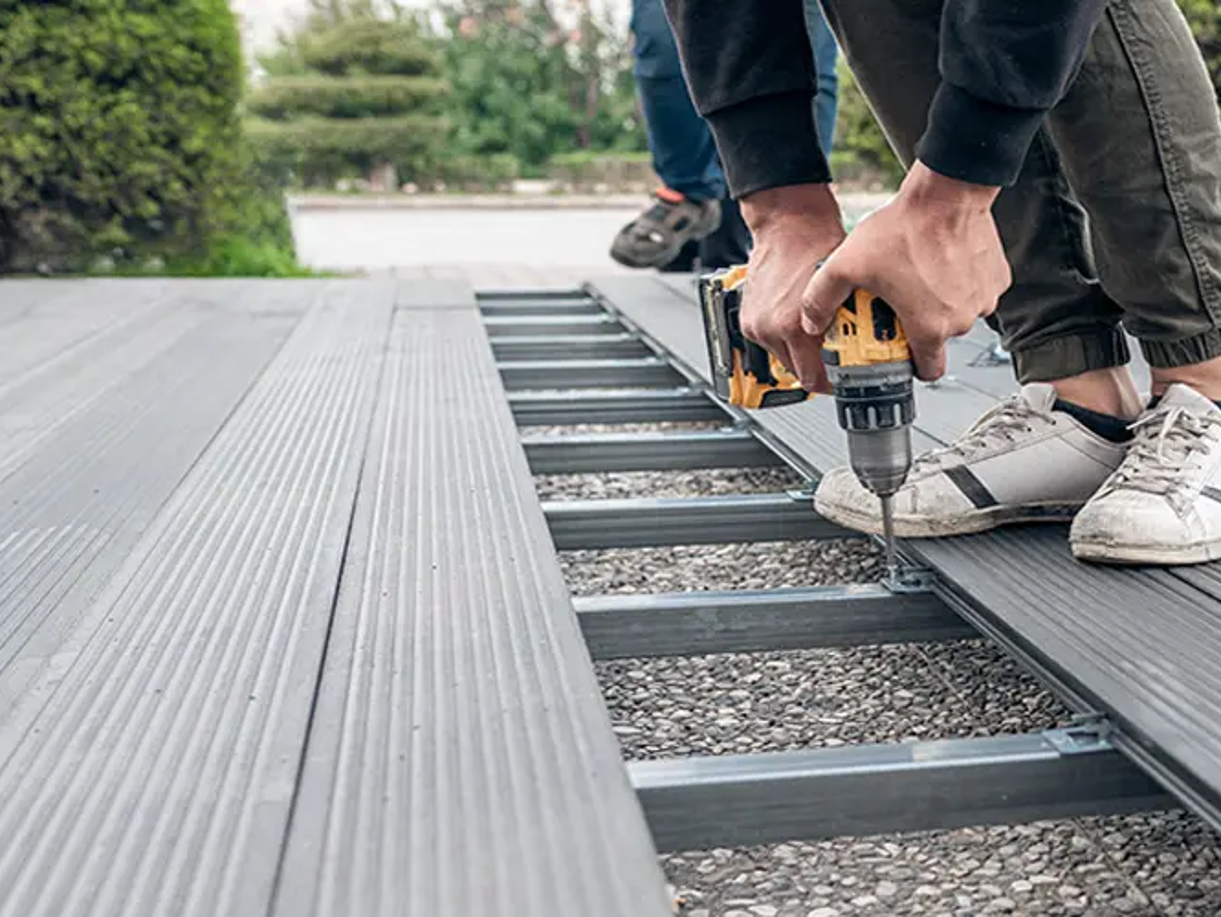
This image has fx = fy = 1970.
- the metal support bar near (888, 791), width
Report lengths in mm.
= 47
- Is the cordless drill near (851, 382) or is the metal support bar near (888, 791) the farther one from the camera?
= cordless drill
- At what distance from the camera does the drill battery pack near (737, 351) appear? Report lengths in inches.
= 58.1
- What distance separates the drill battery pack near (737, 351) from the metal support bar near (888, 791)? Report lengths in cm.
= 46.6
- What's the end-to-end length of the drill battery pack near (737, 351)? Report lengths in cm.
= 10.9
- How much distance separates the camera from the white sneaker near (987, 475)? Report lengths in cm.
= 152.7
